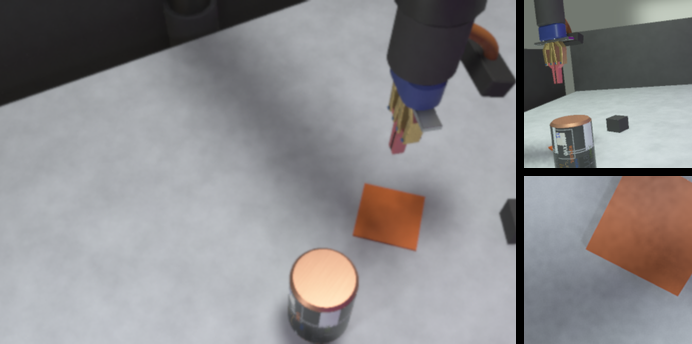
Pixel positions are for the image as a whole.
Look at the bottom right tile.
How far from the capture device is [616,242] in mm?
258

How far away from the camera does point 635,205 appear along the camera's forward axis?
0.25 m

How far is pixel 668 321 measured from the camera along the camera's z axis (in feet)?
0.91

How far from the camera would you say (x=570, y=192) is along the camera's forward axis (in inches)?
10.04

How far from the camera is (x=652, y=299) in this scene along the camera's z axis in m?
0.27

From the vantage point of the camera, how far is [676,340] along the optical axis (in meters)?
0.28
